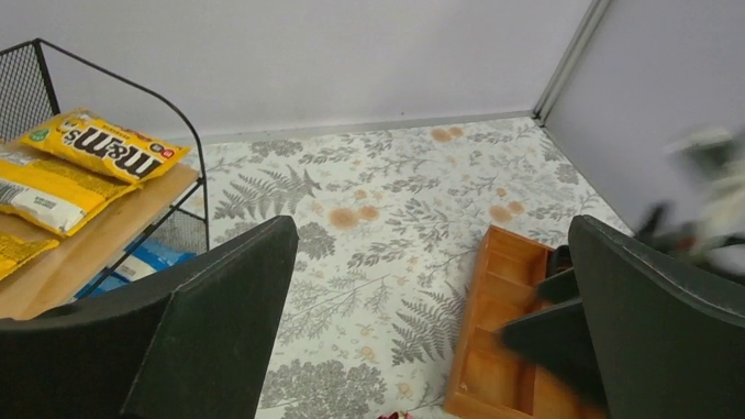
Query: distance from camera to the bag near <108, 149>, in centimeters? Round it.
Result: Looks like 41cm.
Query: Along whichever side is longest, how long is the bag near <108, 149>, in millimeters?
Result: About 116mm, I think.
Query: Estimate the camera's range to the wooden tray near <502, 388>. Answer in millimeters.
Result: Somewhere near 557mm.
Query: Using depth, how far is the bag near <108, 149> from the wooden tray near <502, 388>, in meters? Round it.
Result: I get 0.48m.
